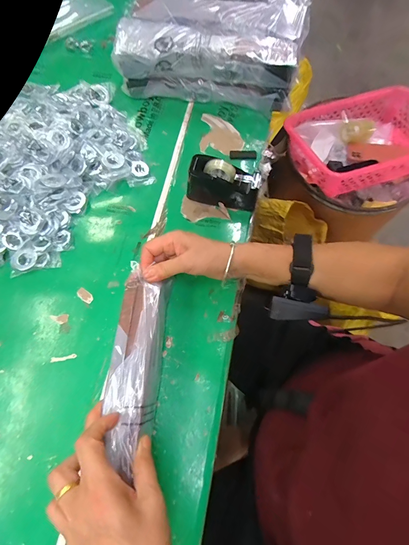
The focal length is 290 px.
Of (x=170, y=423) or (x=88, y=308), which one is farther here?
(x=88, y=308)

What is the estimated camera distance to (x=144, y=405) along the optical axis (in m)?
0.32

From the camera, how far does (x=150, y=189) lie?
19.08 inches

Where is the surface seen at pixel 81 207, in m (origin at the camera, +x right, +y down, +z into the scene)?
(-0.203, -0.108, 0.472)

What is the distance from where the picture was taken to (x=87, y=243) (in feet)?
1.48

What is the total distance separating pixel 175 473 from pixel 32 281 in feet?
1.10

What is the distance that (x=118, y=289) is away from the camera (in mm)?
431

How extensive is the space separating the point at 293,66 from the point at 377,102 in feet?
1.36

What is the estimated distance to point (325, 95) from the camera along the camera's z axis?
1.45 meters

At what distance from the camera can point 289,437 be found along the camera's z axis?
0.33 meters

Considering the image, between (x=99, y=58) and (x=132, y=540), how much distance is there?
2.511 ft

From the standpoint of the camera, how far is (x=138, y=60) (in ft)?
1.55

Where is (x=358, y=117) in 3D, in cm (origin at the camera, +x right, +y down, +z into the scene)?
(40.8, -41.0, 75.4)

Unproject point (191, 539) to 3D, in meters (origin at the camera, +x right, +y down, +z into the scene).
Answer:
(-0.015, 0.301, 0.322)

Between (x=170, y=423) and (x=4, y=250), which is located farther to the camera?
(x=4, y=250)

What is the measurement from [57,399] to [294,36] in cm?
66.5

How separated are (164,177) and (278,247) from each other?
0.25 metres

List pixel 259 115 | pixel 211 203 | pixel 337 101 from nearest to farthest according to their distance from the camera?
pixel 211 203, pixel 259 115, pixel 337 101

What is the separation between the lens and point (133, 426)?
11.91 inches

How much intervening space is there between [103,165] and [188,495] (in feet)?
1.59

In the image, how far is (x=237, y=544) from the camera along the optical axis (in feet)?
1.26

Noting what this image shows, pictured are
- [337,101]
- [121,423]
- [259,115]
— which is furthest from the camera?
[337,101]
